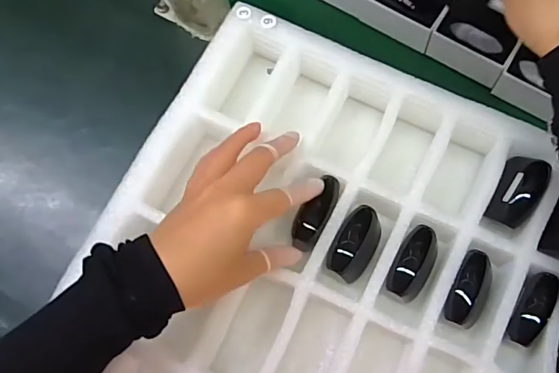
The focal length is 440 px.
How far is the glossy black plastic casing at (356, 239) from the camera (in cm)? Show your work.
Opposite edges: (373, 209), (338, 275)
Physical span ≈ 6.2 cm
Span in pixels = √((373 − 338)² + (275 − 209)²) = 75 px
Depth = focal length × physical span / span in pixels = 440 × 6.2 / 75 = 36.4 cm
